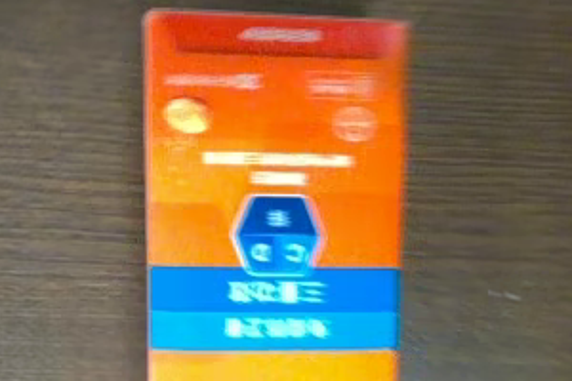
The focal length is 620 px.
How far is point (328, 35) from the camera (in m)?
0.165
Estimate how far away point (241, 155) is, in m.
0.164
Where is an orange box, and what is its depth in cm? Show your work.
Location: (271, 267)
Endpoints: (149, 279), (399, 279)
Size in the image = 399 − 149 = 250 px
Physical size ≈ 6.8 cm
Distance = focal length × physical size / size in the image = 620 × 6.8 / 250 = 16.9 cm
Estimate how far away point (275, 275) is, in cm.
16.8
